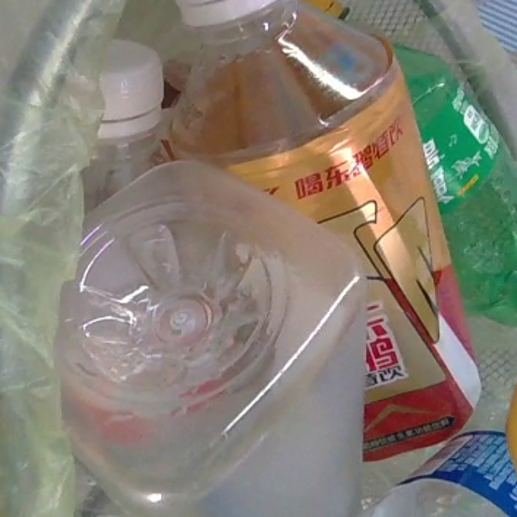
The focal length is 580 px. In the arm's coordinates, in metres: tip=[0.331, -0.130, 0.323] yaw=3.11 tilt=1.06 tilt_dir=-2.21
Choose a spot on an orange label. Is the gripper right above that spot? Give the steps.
Orange label: pixel (340, 175)
Spot straight below the gripper: (217, 408)
Gap right in the image: about 0.035 m
Gap up in the image: about 0.050 m
Image right, in the arm's axes = (cos(yaw), sin(yaw)) = (cos(3.11), sin(3.11)) = (-1.000, 0.032)
Image up, in the arm's axes = (-sin(yaw), cos(yaw)) = (-0.032, -1.000)
Move = gap right * image right + gap up * image up = 0.035 * (-1.000, 0.032) + 0.050 * (-0.032, -1.000) = (-0.037, -0.049) m
Goal = tip + move = (0.331, -0.130) + (-0.037, -0.049) = (0.294, -0.179) m
Distance to move = sqrt((-0.037)^2 + (-0.049)^2) = 0.061 m
Lined up (within 0.02 m)? 0.061 >= 0.02, so no
